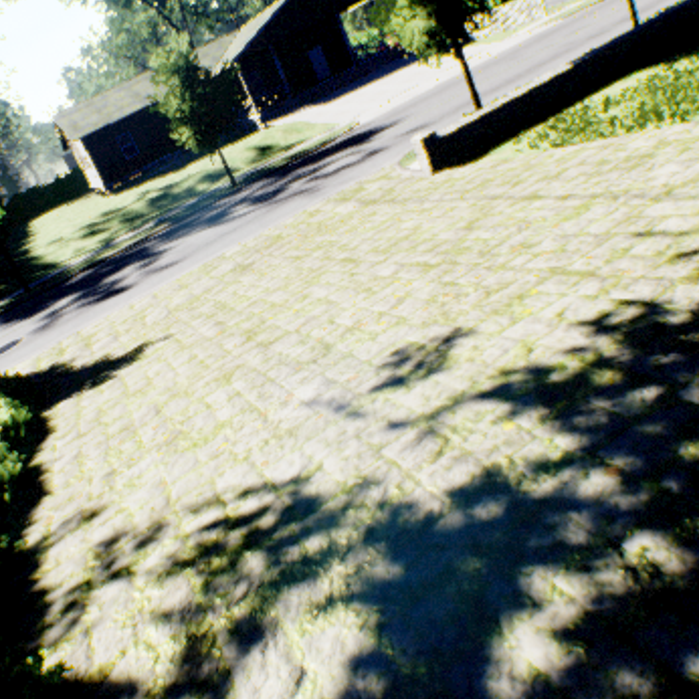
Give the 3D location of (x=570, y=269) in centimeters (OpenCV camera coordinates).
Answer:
(206, -78, 648)

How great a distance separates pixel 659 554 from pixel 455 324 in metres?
3.34

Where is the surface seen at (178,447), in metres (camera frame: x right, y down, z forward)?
(-1.78, 1.00, 6.60)

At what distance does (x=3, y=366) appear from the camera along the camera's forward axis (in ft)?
50.8

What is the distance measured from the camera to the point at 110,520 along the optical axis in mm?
5726

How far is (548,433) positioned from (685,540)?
1.11 m

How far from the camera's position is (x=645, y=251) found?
20.1 feet

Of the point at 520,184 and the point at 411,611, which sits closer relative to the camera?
the point at 411,611

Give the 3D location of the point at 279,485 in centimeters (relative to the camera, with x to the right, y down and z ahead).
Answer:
(-56, 103, 503)

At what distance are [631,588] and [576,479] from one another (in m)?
0.78

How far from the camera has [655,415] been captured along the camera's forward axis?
4.19m

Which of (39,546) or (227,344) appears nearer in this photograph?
(39,546)

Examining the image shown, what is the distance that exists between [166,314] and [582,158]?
8.61 m

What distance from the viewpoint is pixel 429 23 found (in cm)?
1626

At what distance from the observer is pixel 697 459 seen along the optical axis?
3.79 meters

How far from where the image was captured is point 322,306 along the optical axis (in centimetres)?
909

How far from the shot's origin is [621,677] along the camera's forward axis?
116 inches

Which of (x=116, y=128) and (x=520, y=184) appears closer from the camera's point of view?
(x=520, y=184)

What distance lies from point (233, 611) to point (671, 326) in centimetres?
354

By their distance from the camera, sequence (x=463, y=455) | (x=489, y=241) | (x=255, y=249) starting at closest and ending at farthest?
(x=463, y=455) → (x=489, y=241) → (x=255, y=249)

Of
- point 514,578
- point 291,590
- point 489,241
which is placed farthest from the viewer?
point 489,241

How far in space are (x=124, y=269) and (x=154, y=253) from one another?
115 centimetres

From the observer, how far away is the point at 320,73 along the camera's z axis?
45.1 metres
